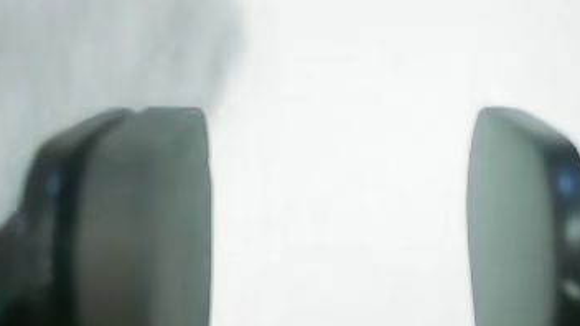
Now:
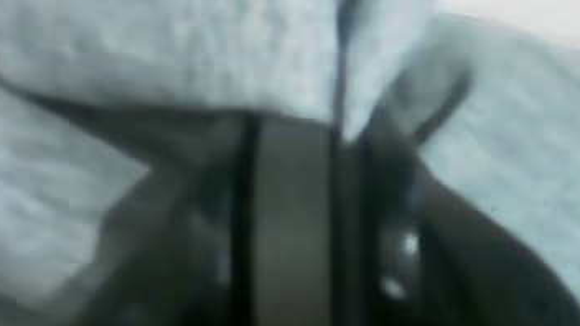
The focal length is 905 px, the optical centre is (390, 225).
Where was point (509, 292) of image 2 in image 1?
on the gripper
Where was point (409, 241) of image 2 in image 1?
on the gripper
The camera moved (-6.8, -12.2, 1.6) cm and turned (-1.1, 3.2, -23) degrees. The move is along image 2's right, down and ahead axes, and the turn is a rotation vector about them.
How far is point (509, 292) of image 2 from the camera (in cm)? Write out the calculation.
Match in image 1: it moves with the camera, so can't triangulate
Estimated depth: about 8.4 cm
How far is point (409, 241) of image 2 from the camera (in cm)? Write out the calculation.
Match in image 1: it moves with the camera, so can't triangulate
Estimated depth: about 9.2 cm
